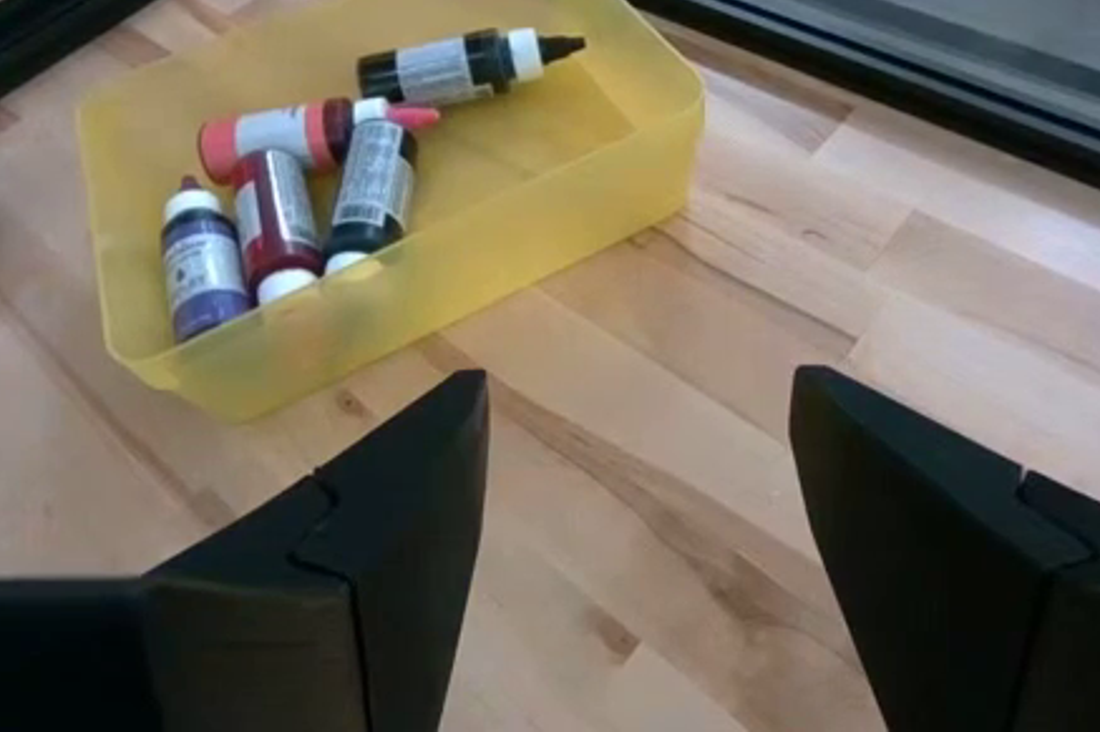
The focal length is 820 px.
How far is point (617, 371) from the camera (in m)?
0.340
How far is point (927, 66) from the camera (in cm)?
40.1
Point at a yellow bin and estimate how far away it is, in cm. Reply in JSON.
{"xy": [547, 179], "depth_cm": 32.1}
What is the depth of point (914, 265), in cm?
35.0
